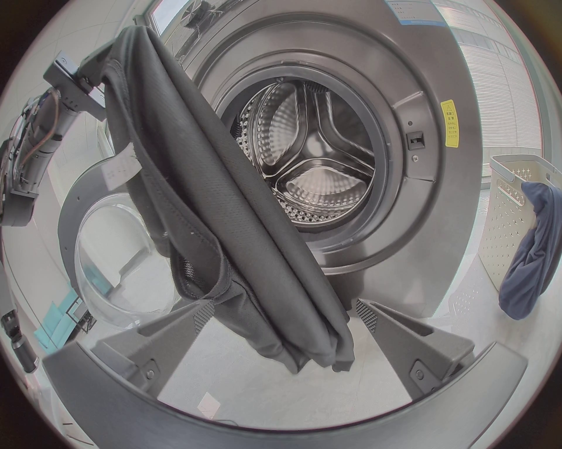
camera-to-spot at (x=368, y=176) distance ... 17.0 inches
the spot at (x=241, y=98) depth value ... 7.6 inches
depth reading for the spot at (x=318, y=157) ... 18.1 inches
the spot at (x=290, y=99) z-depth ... 15.5 inches
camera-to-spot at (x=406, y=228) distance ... 7.5 inches
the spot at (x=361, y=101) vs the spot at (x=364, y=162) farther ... the spot at (x=364, y=162)
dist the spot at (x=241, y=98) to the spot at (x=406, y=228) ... 12.8 inches
